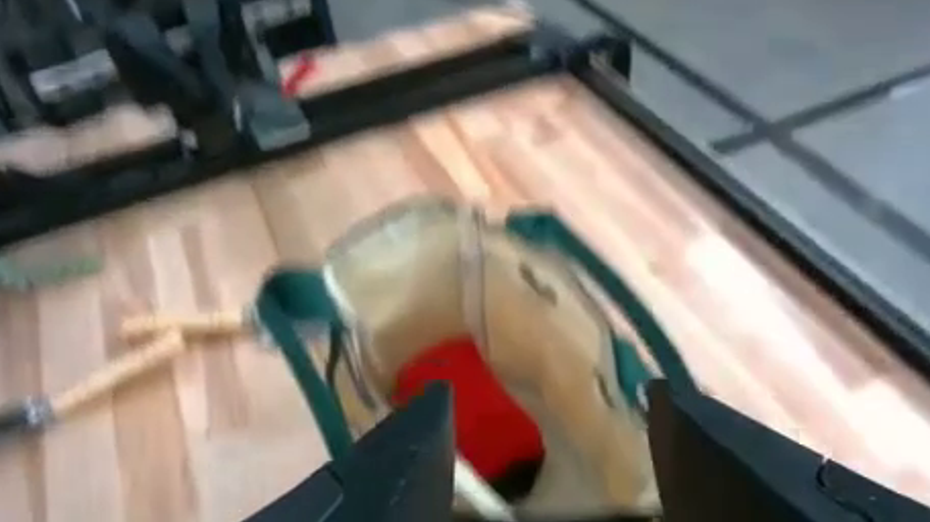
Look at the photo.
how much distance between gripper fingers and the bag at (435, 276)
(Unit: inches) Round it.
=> 11
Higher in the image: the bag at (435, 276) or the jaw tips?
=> the bag at (435, 276)
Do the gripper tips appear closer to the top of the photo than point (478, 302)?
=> no
